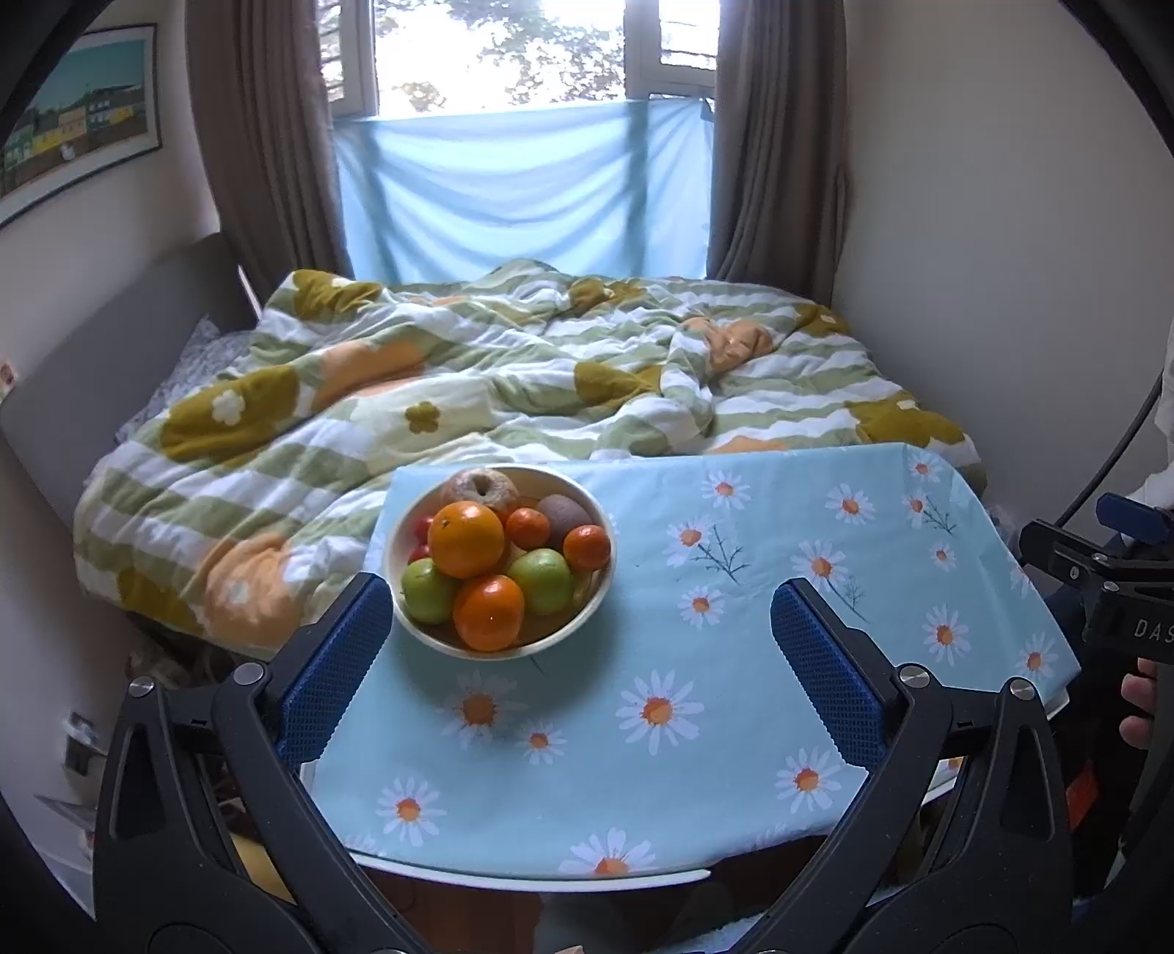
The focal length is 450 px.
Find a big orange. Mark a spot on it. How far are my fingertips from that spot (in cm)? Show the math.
Where the fingertips would meet: pixel (583, 567), depth ≈ 13.1 cm
Big orange: pixel (467, 541), depth ≈ 30.6 cm
Ahead = object depth − fingertip depth = 30.6 − 13.1 = 17.5 cm
Right of the fingertips ≈ -8.2 cm
Down from the fingertips ≈ 2.9 cm
Distance = √(ahead² + right² + down²) = √(17.5² + (-8.2)² + 2.9²) = 19.5 cm
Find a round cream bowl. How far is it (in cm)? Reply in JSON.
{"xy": [563, 630], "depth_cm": 31.0}
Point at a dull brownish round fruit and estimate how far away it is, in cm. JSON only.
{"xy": [564, 514], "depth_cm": 38.4}
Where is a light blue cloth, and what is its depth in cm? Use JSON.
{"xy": [770, 529], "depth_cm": 41.7}
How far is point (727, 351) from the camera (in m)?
0.975
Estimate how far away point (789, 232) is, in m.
1.328
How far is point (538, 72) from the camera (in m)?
1.108
